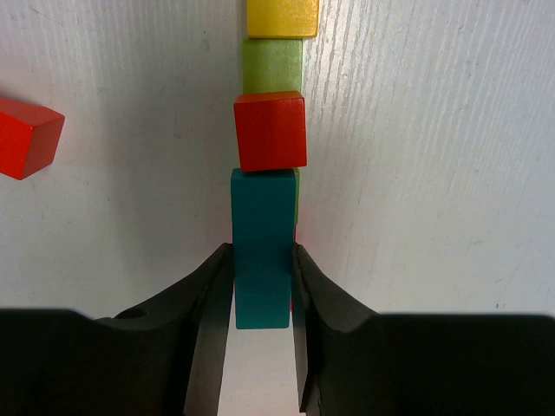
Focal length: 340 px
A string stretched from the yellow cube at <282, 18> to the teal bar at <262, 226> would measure 7.7 centimeters.
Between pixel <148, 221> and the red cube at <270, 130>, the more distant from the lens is pixel <148, 221>.
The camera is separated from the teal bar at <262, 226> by 13.9 centimeters.
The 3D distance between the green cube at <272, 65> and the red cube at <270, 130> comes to 3.1 centimeters.
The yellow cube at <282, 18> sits 11.8 centimeters from the camera.
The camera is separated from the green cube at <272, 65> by 13.3 centimeters.
